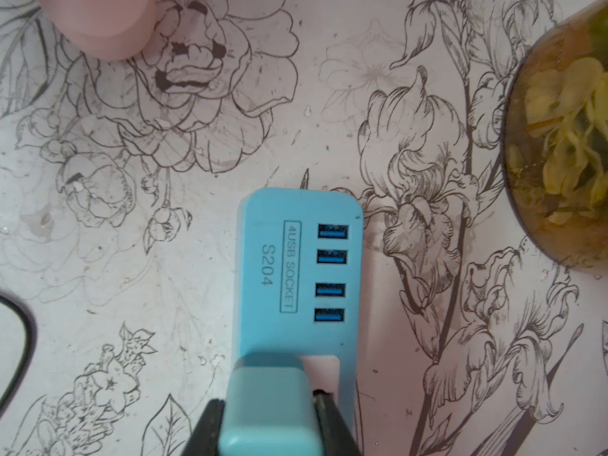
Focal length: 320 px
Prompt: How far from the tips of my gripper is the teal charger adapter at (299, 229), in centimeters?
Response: 5.9 cm.

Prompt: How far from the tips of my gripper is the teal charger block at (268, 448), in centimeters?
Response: 2.4 cm.

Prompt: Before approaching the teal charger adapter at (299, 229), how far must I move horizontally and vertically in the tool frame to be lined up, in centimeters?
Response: Right 1.1 cm and up 3.7 cm.

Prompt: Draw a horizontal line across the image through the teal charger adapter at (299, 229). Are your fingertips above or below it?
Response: Below.

